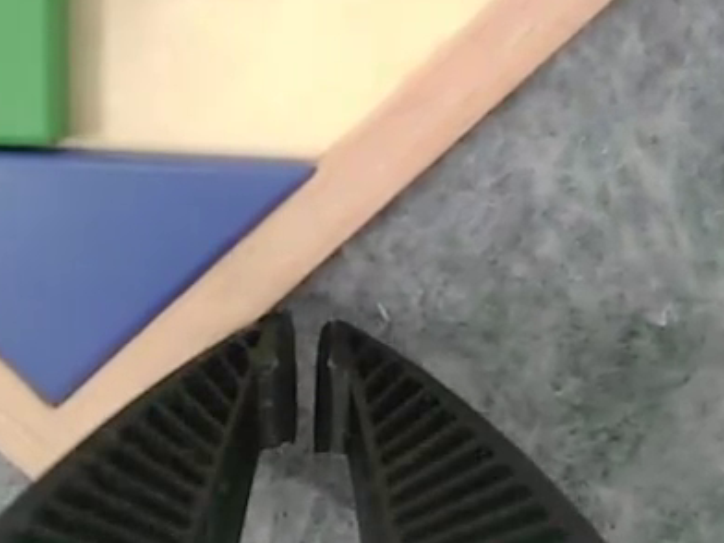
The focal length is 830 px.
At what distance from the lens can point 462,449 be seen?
0.322 ft

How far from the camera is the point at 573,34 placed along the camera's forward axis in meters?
0.12

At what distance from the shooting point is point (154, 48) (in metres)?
0.11

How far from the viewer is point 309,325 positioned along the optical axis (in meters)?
0.13

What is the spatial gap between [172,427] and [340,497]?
4.0 centimetres

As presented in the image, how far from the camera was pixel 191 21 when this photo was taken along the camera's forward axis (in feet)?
0.37

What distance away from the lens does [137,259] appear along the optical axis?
0.11m

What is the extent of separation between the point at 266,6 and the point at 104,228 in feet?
0.12

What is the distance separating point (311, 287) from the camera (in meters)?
0.12

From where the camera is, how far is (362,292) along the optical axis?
0.412ft

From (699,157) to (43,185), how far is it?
0.10 meters

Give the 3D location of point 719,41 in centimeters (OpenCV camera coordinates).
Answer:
(5.3, -3.4, 12.3)

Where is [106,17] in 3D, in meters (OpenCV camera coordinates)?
(-0.034, -0.034, 0.110)

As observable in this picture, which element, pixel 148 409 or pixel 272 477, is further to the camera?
pixel 272 477

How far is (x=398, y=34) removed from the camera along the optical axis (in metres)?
0.12

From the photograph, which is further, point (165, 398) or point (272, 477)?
point (272, 477)

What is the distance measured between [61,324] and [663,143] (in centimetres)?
9.1

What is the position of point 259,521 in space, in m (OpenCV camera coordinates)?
(-0.016, 0.039, 0.132)

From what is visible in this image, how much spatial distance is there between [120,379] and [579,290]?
0.07 meters

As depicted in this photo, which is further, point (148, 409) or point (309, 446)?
point (309, 446)
